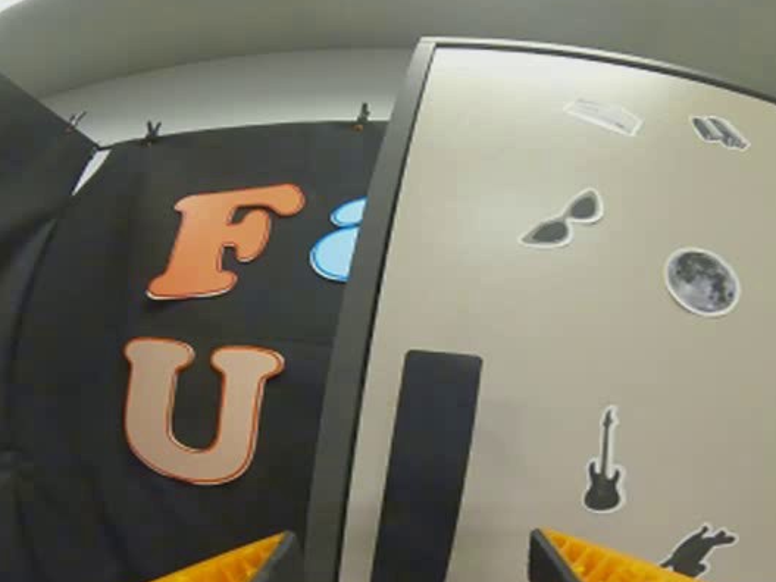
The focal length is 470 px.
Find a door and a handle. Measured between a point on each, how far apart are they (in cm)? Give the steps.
Door: pixel (645, 406), depth ≈ 20.4 cm
Handle: pixel (425, 481), depth ≈ 18.4 cm
Gap across the image ≈ 11.1 cm
Depth gap = 20.4 - 18.4 = 2.0 cm
Straight-line distance = √(gap across the image² + depth gap²) = √(11.1² + 2.0²) = 11.3 cm
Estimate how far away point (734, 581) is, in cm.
17.6
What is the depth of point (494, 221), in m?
0.241
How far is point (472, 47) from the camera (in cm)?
31.6
